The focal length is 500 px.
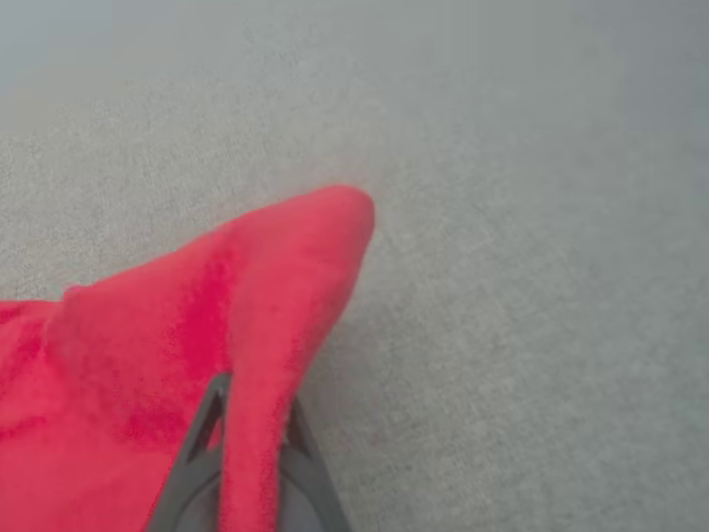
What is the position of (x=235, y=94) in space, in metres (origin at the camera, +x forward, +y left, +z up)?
(0.256, 0.060, 0.086)

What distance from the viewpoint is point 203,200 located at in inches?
8.26

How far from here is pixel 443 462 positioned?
135 millimetres

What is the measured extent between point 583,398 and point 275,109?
0.579ft

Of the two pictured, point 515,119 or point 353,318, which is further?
point 515,119

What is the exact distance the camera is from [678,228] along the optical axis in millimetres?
166

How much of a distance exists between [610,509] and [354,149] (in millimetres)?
150

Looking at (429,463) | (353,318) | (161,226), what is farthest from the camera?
(161,226)

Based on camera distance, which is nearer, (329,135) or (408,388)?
(408,388)

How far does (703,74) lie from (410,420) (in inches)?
6.07

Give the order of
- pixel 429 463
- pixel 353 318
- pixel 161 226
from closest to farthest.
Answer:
1. pixel 429 463
2. pixel 353 318
3. pixel 161 226

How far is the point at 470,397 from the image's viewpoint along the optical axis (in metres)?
0.144

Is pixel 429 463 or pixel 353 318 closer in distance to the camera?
pixel 429 463

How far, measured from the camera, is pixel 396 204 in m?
0.192

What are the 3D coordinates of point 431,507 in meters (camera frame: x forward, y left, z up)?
(0.128, -0.020, -0.062)

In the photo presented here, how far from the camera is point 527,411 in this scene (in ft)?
0.458

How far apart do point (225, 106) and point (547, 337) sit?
0.603 ft

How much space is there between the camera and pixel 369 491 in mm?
132

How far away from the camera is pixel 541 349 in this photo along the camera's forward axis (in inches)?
5.89

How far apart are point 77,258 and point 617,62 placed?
0.224 metres

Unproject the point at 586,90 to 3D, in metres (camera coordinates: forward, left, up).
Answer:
(0.208, -0.080, 0.061)

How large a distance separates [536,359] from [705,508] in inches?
1.91

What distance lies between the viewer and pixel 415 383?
0.149 metres
